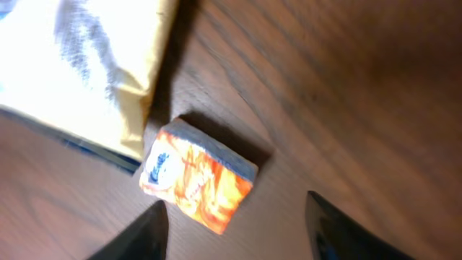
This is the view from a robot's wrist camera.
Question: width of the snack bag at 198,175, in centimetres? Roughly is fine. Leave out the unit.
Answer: 7

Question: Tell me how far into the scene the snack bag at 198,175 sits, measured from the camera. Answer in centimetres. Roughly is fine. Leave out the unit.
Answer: 15

